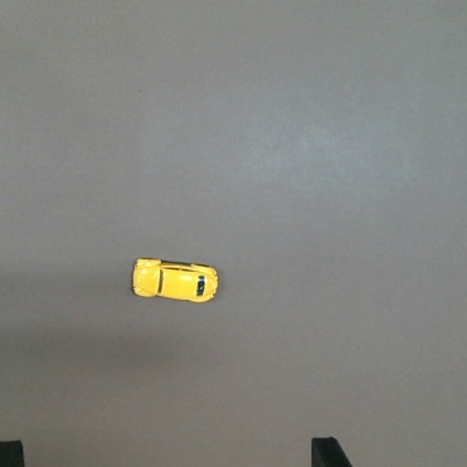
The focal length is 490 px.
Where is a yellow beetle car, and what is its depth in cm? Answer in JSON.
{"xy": [191, 282], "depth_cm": 59.0}
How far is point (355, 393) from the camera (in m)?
0.644
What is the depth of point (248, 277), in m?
0.629
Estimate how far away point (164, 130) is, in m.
0.606
